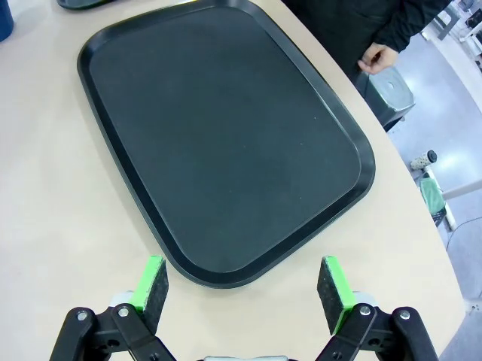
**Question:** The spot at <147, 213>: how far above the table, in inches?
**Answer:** 0.6 inches

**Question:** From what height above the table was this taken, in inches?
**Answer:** 10.1 inches

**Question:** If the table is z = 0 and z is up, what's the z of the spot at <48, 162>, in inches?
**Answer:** 0.0 inches

